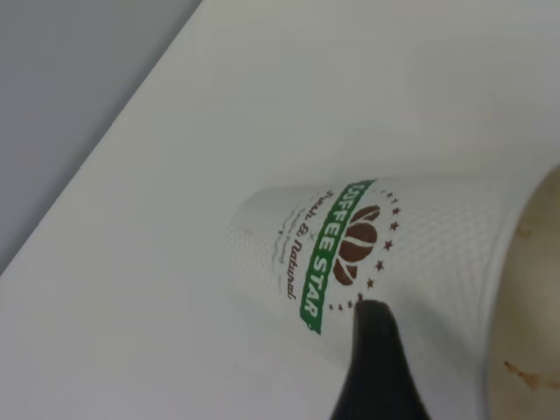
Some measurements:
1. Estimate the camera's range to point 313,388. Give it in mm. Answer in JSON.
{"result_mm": 266}
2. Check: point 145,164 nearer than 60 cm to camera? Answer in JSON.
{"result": true}
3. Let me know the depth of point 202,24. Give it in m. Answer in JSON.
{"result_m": 0.357}
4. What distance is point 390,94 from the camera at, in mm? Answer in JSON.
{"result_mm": 265}
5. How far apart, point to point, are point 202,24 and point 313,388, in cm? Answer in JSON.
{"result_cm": 24.1}
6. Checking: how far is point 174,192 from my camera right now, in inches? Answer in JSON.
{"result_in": 13.7}
